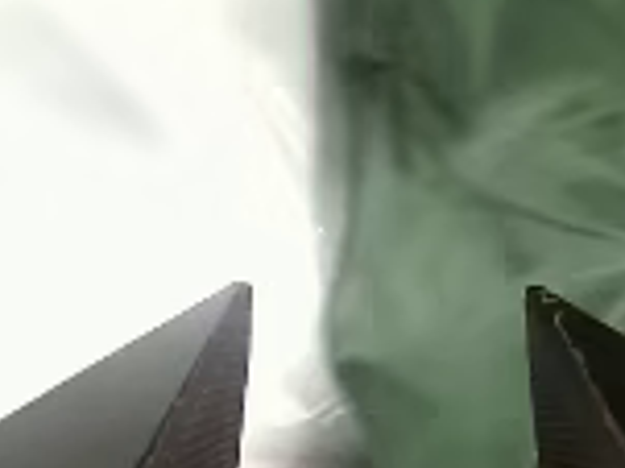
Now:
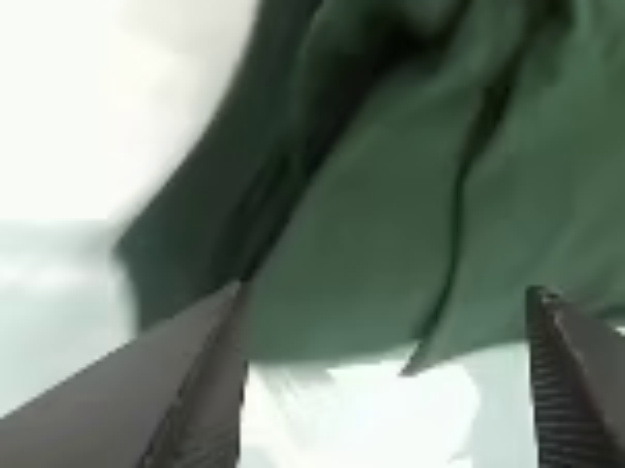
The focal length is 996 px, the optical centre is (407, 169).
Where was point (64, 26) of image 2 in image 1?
out of view
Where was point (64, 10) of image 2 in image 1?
out of view
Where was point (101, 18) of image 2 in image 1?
out of view
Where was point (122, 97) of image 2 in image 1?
out of view
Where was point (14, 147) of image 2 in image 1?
out of view
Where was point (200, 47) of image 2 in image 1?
out of view
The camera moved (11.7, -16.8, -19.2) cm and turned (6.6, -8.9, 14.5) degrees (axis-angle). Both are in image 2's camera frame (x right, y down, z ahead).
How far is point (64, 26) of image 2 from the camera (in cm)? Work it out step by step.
Match in image 1: out of view, so can't triangulate
Depth by eye ≈ 26.8 cm
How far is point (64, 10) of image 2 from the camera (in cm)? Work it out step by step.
Match in image 1: out of view, so can't triangulate
Depth by eye ≈ 26.6 cm
